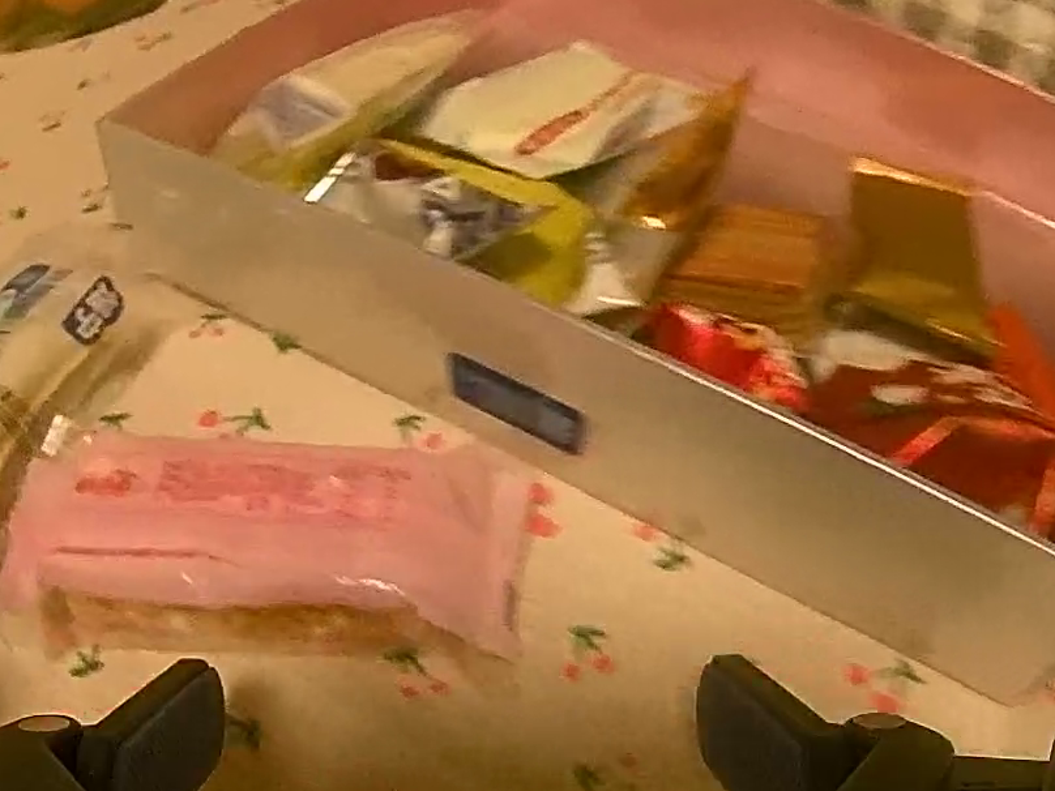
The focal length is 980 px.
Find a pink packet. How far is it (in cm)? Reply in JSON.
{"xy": [195, 525], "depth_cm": 17.0}
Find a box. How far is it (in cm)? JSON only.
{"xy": [746, 483], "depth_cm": 17.8}
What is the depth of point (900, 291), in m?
0.221
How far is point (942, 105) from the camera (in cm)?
28.8
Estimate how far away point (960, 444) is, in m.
0.175
